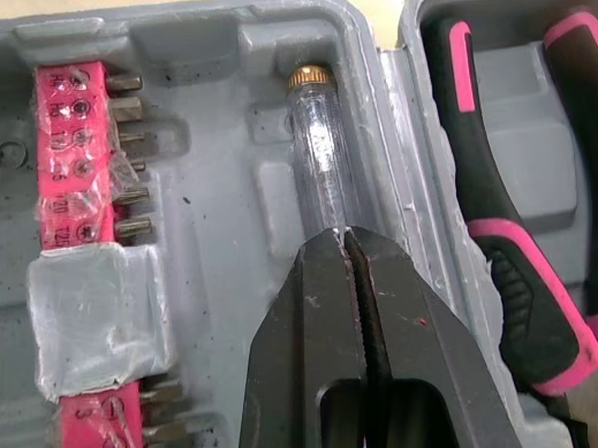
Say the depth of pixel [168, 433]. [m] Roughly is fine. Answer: 0.10m.
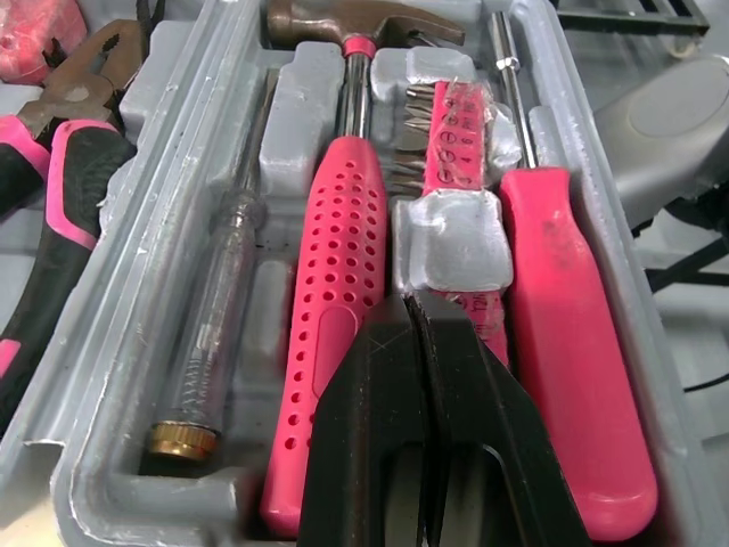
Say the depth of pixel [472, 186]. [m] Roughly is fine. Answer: 0.13m.
